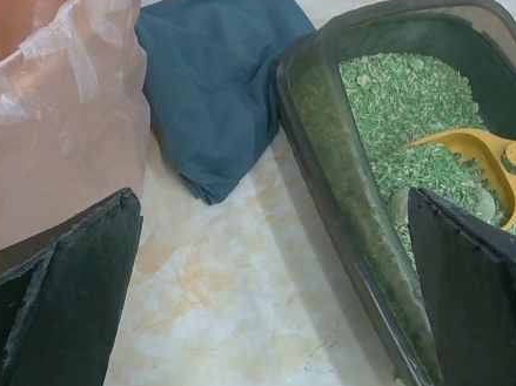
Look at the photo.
Distance from the fingertips to the blue cloth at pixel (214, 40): three hundred ten millimetres.
The distance from the camera to the litter box at pixel (466, 29) comes out to four hundred fifty-two millimetres.
In this image, the litter box at pixel (466, 29) sits on the gripper's right.
